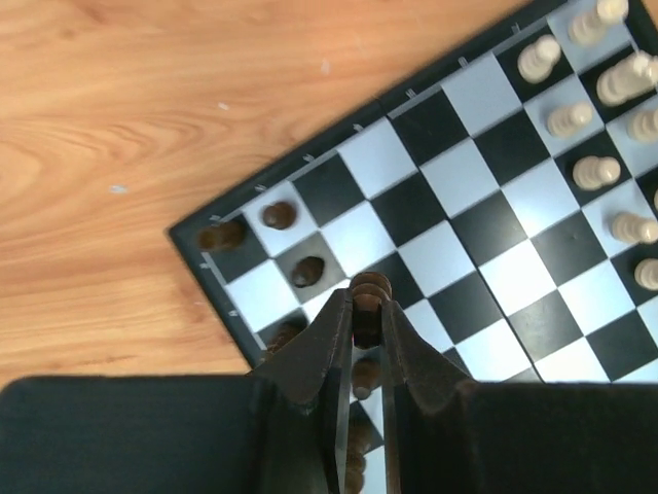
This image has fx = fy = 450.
> Tell me how far into the scene the spot at pixel 272,239 sits, measured from the camera. Measure in millimeters.
253mm.
> Which has the larger depth value, the spot at pixel 554,199 or the spot at pixel 77,311?
The spot at pixel 77,311.
> Would you say the spot at pixel 300,375 is behind the spot at pixel 614,119, depth-wise, from the camera's view?
No.
> Need depth of the spot at pixel 571,241 from the camera. Measure in millimeters.
228mm.
